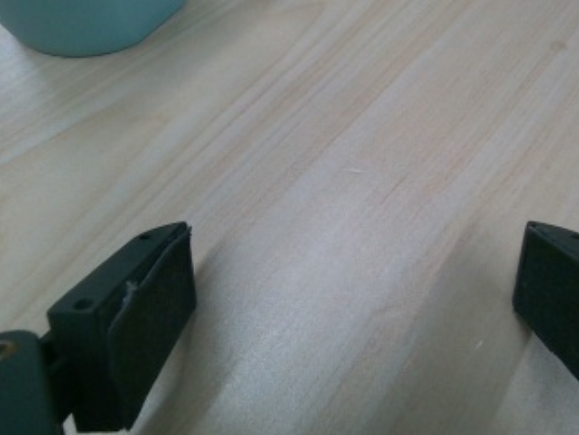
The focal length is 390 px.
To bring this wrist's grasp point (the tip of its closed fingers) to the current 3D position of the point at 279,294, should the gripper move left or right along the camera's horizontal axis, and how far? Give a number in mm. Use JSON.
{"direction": "left", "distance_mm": 20}

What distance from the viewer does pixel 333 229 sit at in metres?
0.111

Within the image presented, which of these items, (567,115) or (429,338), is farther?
(567,115)

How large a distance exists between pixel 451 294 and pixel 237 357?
5.7 cm

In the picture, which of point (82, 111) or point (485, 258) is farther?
point (82, 111)

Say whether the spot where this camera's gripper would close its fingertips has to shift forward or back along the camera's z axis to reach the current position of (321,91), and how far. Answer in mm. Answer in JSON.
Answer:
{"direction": "forward", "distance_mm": 24}

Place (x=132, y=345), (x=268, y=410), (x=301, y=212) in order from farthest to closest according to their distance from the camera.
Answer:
1. (x=301, y=212)
2. (x=268, y=410)
3. (x=132, y=345)

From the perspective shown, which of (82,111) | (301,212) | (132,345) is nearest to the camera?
(132,345)

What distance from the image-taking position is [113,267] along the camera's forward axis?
7.1cm

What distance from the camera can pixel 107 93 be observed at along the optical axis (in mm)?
141

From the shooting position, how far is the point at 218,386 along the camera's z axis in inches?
3.68

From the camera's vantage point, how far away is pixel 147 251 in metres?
0.077

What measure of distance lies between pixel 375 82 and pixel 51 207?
0.366 ft

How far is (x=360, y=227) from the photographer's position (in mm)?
111

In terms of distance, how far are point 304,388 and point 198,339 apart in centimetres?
2.9

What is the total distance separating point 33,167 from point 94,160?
0.061 ft

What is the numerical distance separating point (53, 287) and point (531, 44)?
0.180 metres

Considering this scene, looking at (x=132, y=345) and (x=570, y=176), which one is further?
(x=570, y=176)

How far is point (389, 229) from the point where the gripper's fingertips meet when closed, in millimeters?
12

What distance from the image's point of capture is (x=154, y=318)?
0.074 m

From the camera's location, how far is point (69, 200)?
12.1 centimetres

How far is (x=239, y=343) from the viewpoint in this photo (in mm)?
98

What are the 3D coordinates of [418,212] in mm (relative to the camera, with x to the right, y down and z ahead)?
(38, -1, 112)

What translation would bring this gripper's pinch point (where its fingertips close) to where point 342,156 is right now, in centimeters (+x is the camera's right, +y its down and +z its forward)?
(-0.1, -2.7, 1.1)

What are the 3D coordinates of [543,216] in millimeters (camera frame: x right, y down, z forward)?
(74, 0, 109)

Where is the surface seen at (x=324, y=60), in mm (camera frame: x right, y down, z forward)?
(13, -58, 144)
